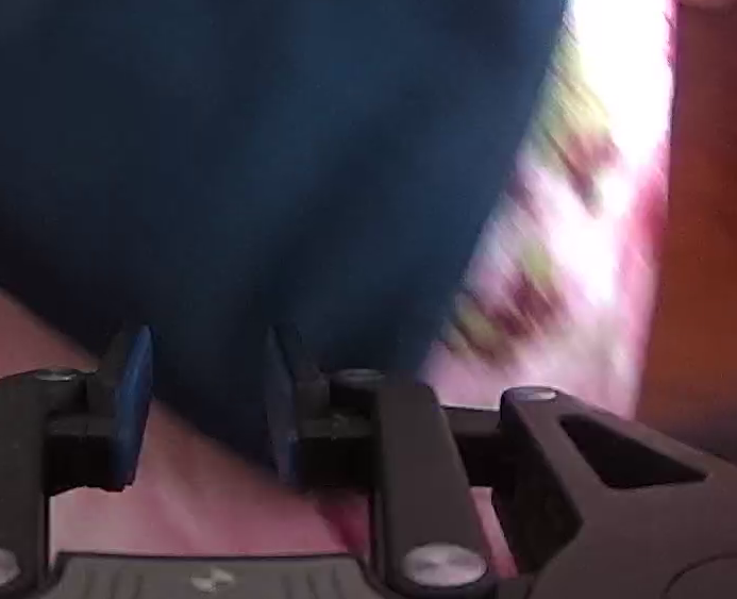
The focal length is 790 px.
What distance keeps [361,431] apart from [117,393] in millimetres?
34

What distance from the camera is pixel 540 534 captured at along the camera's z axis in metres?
0.09

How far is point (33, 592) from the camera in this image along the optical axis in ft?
0.20

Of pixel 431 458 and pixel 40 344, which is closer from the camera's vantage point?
pixel 431 458

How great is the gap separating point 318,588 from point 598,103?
296mm

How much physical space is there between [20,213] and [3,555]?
16.3 cm

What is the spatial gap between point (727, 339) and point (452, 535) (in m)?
1.07

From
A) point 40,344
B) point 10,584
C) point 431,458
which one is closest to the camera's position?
point 10,584

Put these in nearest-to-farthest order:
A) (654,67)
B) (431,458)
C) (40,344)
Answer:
(431,458) < (40,344) < (654,67)

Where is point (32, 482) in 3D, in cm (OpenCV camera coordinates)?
(-3.4, 2.0, 7.6)

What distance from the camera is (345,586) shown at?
0.223 feet

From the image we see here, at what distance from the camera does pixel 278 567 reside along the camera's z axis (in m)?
0.07

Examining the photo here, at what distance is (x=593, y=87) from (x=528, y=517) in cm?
27.2

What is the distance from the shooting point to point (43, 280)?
0.691 feet

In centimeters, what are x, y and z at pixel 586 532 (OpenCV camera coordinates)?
(2.2, 2.3, 7.4)

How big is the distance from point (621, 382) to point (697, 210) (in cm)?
87.5

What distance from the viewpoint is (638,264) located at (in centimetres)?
30.5

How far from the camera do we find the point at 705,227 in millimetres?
1060

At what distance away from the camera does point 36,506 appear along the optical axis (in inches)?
2.85

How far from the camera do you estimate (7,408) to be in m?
0.09

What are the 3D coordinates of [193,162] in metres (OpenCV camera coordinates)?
(-0.050, -0.039, 0.218)
